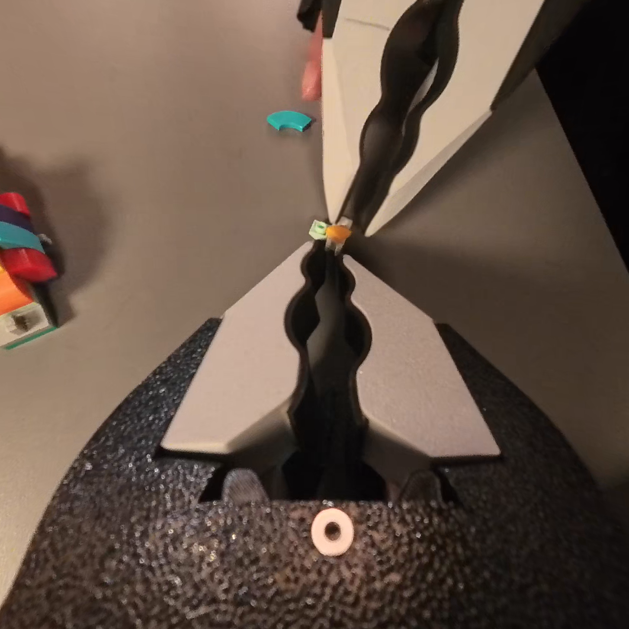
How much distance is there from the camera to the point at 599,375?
0.531 ft

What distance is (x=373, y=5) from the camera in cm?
10.5

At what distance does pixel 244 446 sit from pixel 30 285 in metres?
0.109

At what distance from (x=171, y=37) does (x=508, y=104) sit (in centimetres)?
19.1

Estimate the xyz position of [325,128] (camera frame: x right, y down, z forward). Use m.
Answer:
(0.004, -0.072, 0.127)

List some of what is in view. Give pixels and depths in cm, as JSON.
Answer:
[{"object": "loose teal curved tile", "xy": [289, 120], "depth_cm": 16.4}, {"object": "smooth grey-beige tabletop", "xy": [129, 63], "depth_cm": 16.1}]

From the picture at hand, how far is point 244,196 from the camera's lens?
0.155 m

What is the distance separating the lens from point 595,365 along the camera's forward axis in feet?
0.534

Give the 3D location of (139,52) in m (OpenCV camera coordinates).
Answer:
(-0.084, -0.129, 0.163)

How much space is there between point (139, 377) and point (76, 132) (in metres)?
0.110

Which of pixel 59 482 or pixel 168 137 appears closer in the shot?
pixel 59 482

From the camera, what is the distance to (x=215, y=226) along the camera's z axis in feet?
0.490

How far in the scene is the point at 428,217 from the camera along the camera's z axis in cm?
16.8

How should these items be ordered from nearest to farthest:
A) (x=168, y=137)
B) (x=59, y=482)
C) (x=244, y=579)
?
(x=244, y=579) < (x=59, y=482) < (x=168, y=137)

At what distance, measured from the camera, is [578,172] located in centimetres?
19.1

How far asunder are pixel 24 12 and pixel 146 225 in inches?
4.90

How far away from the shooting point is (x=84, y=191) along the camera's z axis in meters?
0.144
